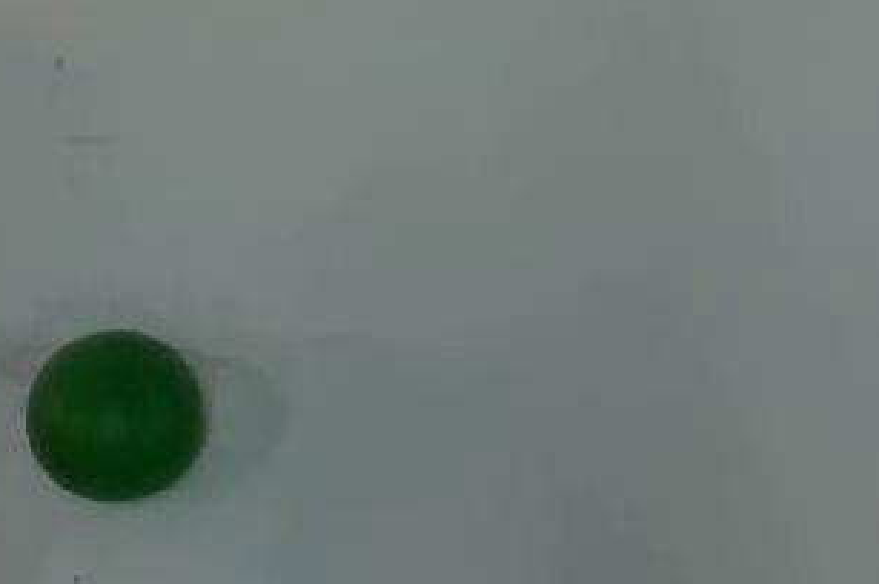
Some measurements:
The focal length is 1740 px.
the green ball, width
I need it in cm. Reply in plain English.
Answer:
Just about 4.3 centimeters.
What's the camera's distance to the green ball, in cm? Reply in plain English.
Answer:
Looks like 42.1 centimeters.
